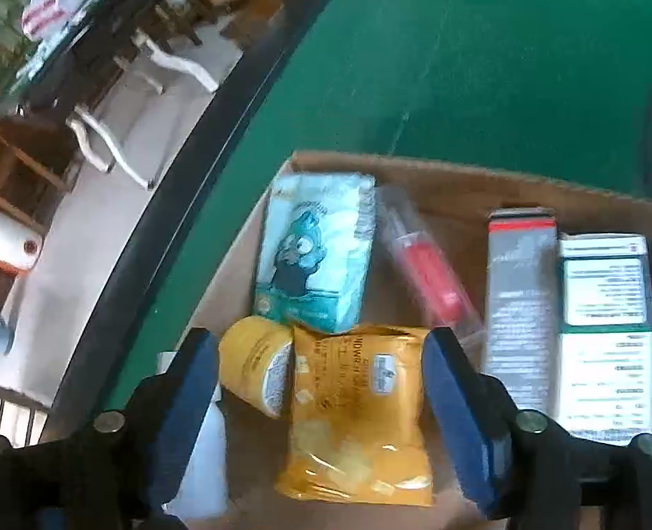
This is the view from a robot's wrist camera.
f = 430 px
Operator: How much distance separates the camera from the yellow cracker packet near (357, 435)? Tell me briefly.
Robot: 145 millimetres.
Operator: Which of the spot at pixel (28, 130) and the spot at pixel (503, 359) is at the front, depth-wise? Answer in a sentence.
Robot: The closer one is the spot at pixel (503, 359).
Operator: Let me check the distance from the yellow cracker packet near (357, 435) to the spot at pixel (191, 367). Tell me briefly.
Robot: Roughly 76 millimetres.
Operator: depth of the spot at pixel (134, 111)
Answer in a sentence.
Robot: The camera is 2078 millimetres from the spot at pixel (134, 111).
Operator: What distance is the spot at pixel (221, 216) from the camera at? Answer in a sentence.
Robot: It's 279 millimetres away.
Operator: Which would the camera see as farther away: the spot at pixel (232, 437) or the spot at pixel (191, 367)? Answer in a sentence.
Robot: The spot at pixel (232, 437) sits farther back.
